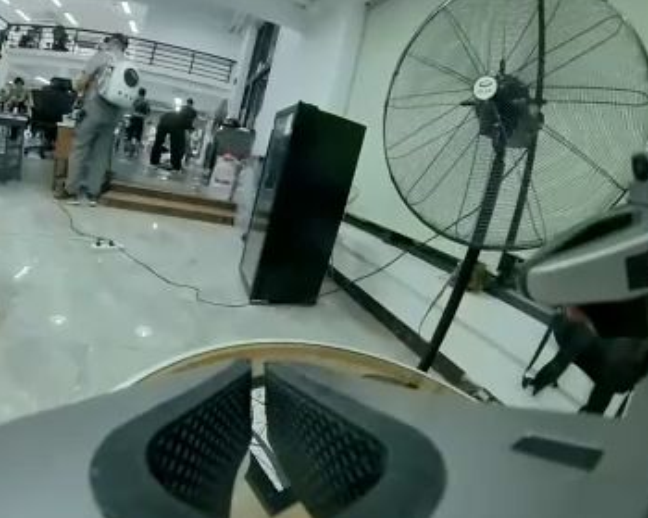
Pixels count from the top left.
Order the point at (317,65) and the point at (491,123) by distance to the camera: which is closest?

the point at (491,123)

Order the point at (461,372) and the point at (310,65) by distance to the camera: which is closest?

the point at (461,372)

Order the point at (130,222) and the point at (473,332) by distance to the camera: which is closest?

the point at (473,332)

Find the depth of the point at (49,219).

1.52 m

How far does the point at (473,332) sit from the point at (310,65)?

3.07 m

